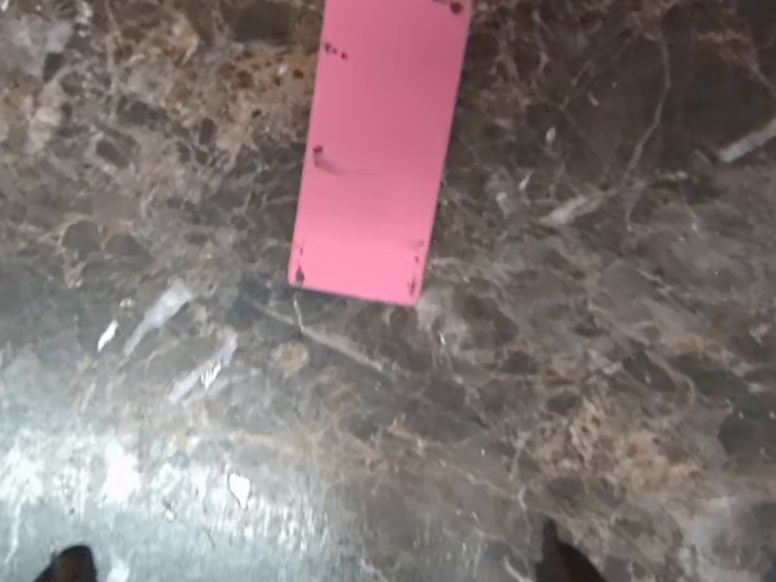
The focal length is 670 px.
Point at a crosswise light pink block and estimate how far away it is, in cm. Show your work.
Pixel: (390, 29)
Edge pixels: (309, 129), (445, 153)
Size in the image = √((445 − 309)² + (153 − 129)²) = 138 px
Actual size ≈ 2.8 cm
Distance from the camera = focal length × actual size ÷ size in the image = 670 × 2.8 ÷ 138 = 13.6 cm
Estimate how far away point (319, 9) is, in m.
0.147
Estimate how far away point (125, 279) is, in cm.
16.2
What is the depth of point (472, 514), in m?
0.168
